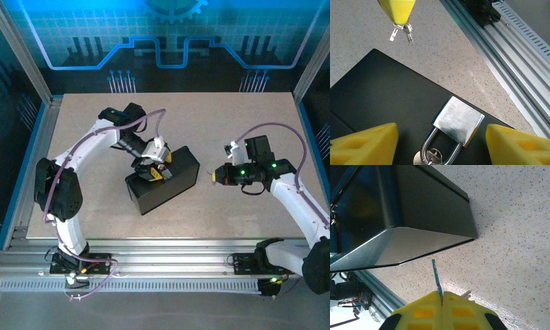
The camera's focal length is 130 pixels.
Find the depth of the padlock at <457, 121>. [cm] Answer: 9.6 cm
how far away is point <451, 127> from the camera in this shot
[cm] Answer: 9.5 cm
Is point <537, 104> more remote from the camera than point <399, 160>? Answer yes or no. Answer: Yes
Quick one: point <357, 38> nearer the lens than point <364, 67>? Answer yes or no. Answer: No
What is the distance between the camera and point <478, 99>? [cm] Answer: 29.3 cm
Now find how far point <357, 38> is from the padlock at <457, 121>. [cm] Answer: 41.6 cm
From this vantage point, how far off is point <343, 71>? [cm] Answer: 34.1 cm
